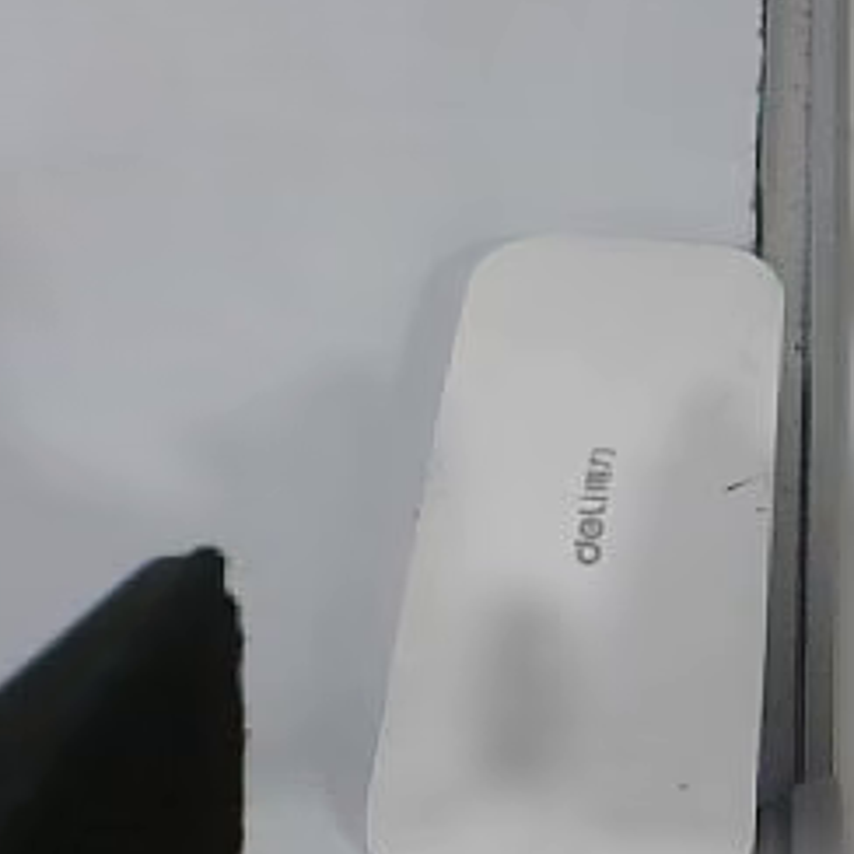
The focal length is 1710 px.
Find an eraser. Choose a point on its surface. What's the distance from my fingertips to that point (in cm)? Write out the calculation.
Where the fingertips would meet: at (663, 660), depth ≈ 12.1 cm
Eraser: at (586, 586), depth ≈ 29.3 cm
Ahead = object depth − fingertip depth = 29.3 − 12.1 = 17.2 cm
Right of the fingertips ≈ -1.5 cm
Down from the fingertips ≈ 2.3 cm
Straight-line distance = √(ahead² + right² + down²) = √(17.2² + (-1.5)² + 2.3²) = 17.4 cm
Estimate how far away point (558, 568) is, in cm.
29.5
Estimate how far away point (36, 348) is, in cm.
36.1
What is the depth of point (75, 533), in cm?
33.6
